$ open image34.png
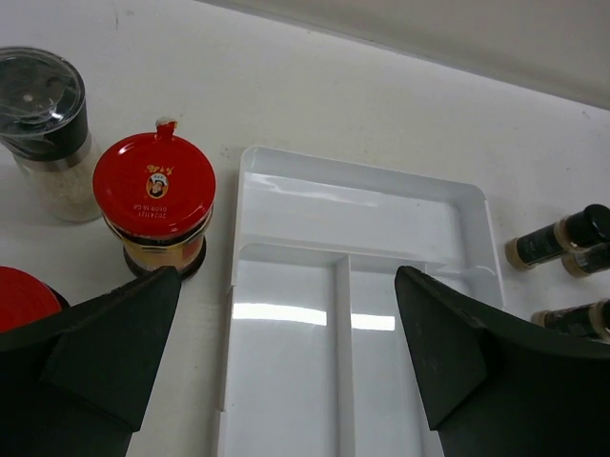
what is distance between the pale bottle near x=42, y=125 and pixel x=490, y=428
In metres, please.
0.247
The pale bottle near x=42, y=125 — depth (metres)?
0.207
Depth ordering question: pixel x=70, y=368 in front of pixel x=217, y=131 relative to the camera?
Yes.
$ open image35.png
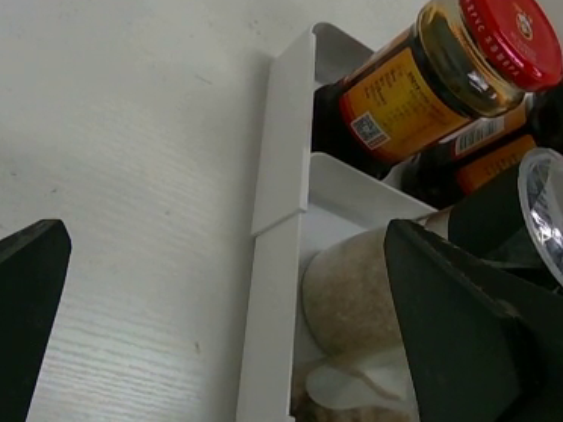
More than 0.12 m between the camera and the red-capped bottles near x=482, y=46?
Yes.
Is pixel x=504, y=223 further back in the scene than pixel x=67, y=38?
No.
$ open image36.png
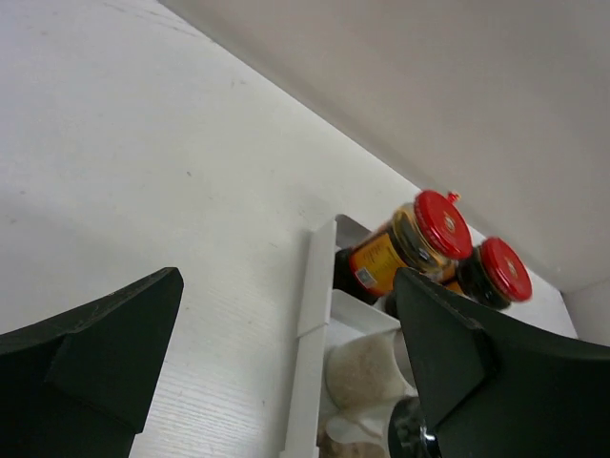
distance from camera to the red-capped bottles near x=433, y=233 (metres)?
0.289
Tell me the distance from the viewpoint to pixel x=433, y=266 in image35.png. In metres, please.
0.117
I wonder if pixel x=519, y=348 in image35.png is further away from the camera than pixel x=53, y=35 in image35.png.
No.
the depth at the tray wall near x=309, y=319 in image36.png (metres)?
0.323
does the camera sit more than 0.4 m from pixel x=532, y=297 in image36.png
Yes.
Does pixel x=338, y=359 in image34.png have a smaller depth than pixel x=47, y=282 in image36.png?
No.
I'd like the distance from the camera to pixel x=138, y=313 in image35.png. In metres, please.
0.253
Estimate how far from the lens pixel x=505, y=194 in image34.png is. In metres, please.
0.474
